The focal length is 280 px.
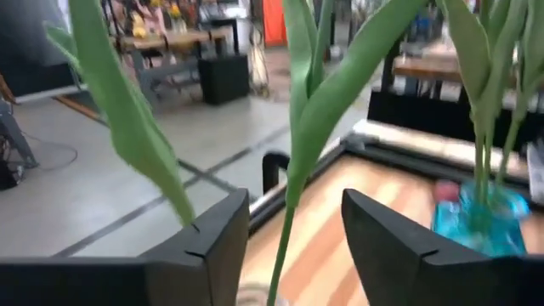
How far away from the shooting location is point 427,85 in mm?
1287

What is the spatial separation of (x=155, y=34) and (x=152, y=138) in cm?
353.0

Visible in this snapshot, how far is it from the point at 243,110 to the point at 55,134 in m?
1.987

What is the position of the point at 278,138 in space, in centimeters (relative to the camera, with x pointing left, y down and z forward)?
(-4.4, -16.1, 261.8)

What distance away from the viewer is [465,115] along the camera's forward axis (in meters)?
1.146

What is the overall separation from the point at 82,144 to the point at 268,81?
2659mm

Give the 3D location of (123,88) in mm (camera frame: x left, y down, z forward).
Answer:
(49, -22, 89)

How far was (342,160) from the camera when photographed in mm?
525

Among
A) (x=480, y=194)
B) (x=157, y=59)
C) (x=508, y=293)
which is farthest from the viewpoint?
(x=157, y=59)

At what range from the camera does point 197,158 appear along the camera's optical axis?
91.13 inches

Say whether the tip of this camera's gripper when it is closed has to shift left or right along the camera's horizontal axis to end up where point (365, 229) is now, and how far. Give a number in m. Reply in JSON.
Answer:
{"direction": "right", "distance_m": 0.018}

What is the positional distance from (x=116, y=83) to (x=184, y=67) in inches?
136.88

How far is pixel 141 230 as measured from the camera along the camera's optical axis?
1.591 m

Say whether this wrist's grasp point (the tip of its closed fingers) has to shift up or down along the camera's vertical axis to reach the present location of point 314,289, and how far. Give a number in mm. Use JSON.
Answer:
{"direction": "down", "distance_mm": 124}

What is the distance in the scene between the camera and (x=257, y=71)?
4.320 m

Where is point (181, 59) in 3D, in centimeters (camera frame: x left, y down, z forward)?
(113.2, -117.9, 336.2)

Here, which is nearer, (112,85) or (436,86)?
(112,85)

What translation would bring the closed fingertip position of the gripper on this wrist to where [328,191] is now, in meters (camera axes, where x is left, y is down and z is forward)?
(-0.078, 0.040, 0.334)

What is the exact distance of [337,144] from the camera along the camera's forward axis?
55.2 centimetres

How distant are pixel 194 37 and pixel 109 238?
2405 millimetres

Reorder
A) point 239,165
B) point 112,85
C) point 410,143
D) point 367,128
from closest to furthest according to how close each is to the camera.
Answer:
point 112,85, point 410,143, point 367,128, point 239,165

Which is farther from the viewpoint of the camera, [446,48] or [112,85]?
[446,48]

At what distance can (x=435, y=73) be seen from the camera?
1248 mm

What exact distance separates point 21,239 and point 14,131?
3.508ft

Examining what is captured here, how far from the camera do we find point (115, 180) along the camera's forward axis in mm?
2067

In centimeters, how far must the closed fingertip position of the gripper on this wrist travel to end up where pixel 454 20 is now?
14.0
